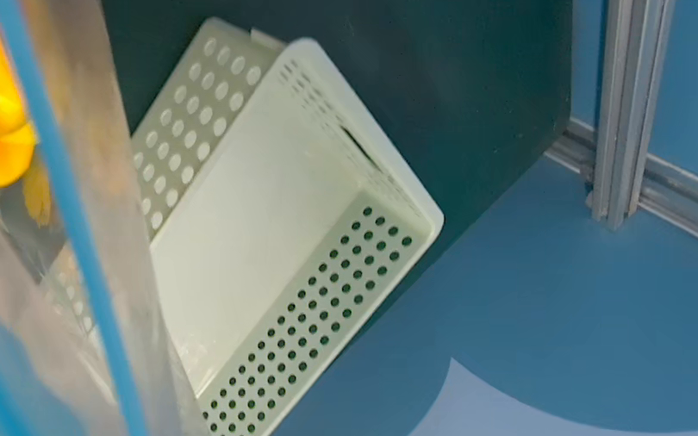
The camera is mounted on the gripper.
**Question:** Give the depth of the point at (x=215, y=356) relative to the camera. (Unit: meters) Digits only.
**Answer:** 0.517

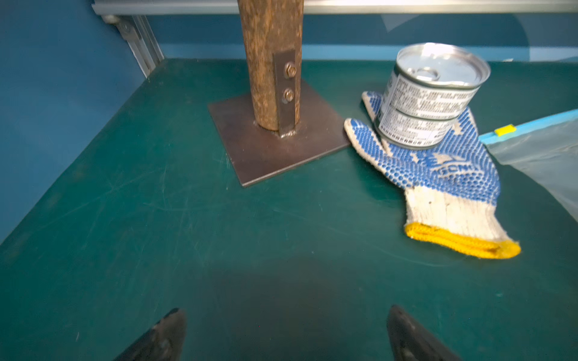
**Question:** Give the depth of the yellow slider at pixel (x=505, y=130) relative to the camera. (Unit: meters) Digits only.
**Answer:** 0.206

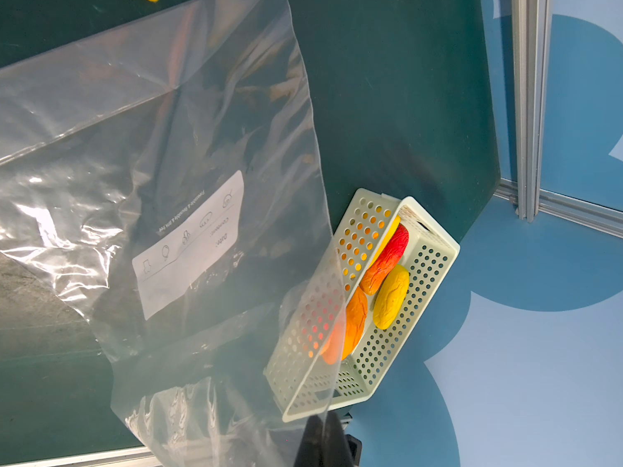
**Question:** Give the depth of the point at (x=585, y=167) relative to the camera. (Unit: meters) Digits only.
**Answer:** 0.501

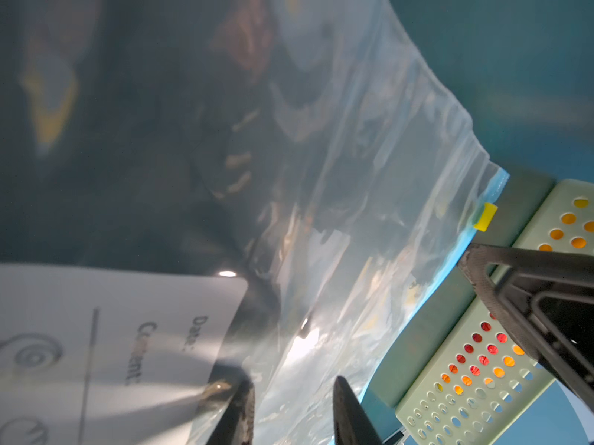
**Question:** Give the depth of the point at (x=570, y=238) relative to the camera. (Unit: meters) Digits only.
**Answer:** 0.214

